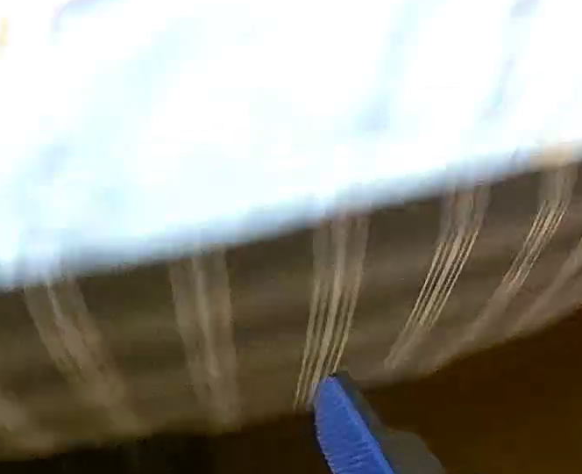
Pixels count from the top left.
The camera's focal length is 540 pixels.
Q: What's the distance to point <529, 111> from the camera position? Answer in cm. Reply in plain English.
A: That's 14.5 cm.
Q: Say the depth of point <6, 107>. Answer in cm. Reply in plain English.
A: 11.6 cm from the camera.
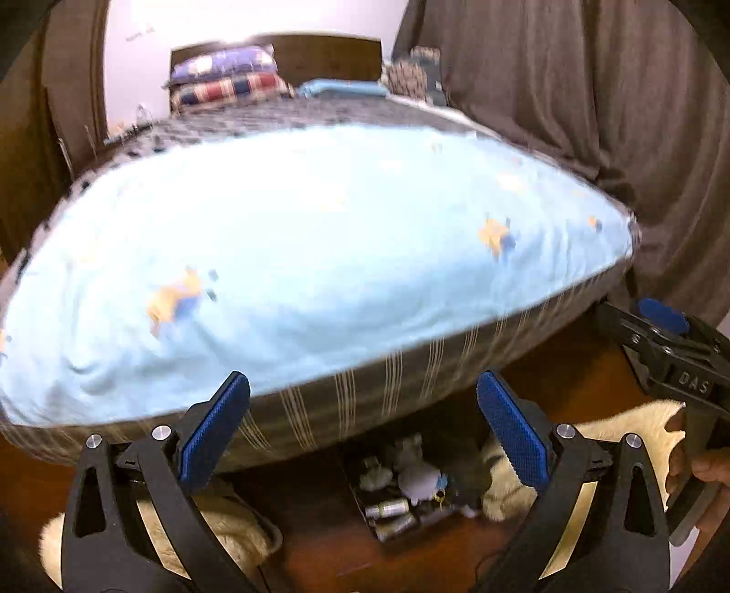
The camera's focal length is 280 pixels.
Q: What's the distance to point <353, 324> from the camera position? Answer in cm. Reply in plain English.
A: That's 19.3 cm.
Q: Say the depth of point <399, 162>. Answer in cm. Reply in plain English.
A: 39.8 cm from the camera.
